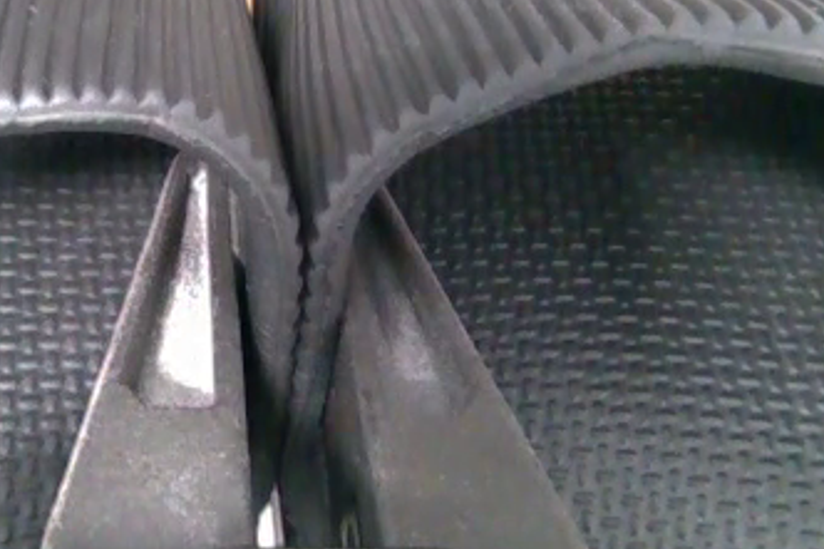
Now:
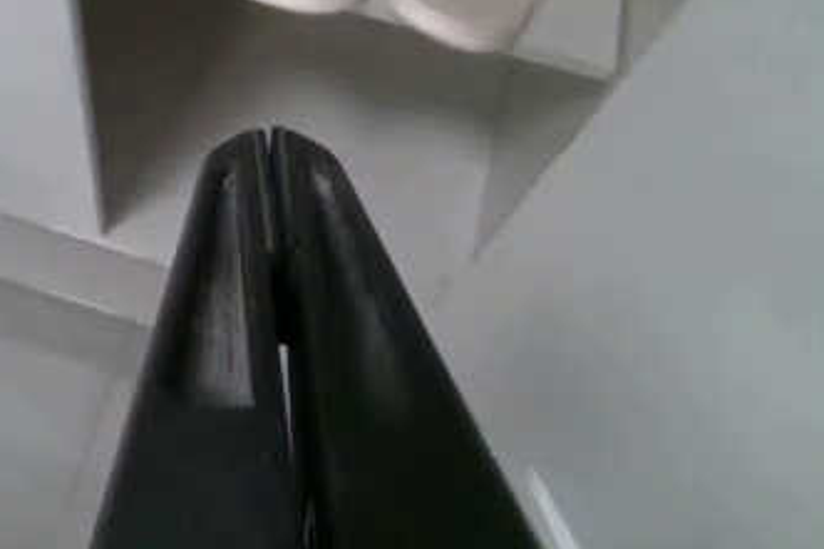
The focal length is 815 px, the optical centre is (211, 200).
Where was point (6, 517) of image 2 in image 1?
out of view
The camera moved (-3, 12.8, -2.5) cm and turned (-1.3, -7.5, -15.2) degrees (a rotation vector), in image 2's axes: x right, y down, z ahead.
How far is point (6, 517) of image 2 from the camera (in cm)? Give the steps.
In image 1: out of view, so can't triangulate
Estimated depth: about 70.6 cm
